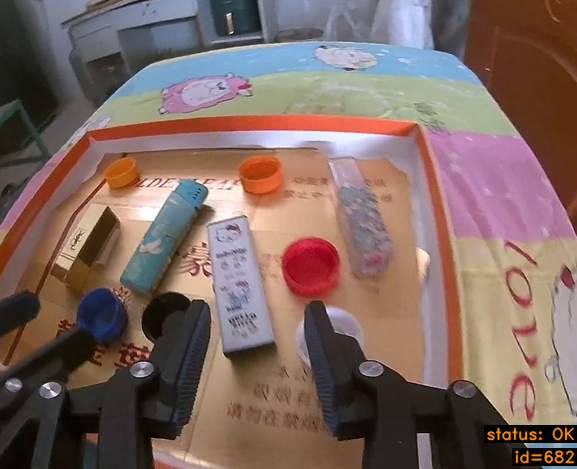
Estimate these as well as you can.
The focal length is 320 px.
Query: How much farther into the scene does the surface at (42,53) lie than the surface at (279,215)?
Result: Approx. 152 cm
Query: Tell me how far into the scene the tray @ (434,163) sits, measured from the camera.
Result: Approx. 18 cm
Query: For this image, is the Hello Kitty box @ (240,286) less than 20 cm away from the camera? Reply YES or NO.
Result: YES
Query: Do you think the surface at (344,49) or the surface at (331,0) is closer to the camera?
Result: The surface at (344,49)
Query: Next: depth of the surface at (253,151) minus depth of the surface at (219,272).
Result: Approx. 8 cm
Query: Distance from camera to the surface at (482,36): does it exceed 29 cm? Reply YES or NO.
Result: YES
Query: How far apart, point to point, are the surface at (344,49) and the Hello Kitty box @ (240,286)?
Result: Approx. 41 cm
